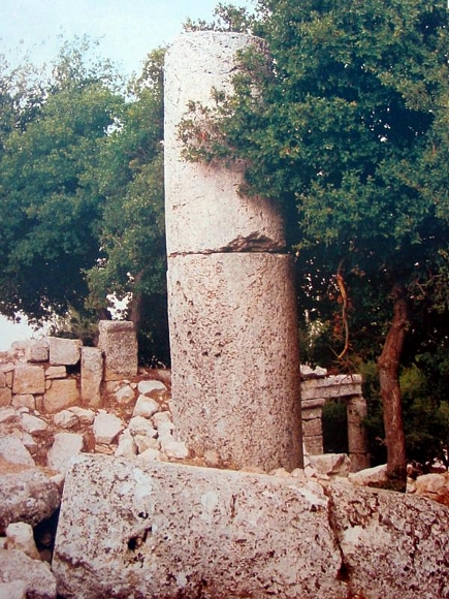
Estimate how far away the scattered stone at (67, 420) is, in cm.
1127.3
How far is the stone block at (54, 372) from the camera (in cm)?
1184.8
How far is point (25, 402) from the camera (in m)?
11.64
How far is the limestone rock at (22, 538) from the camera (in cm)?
532.8
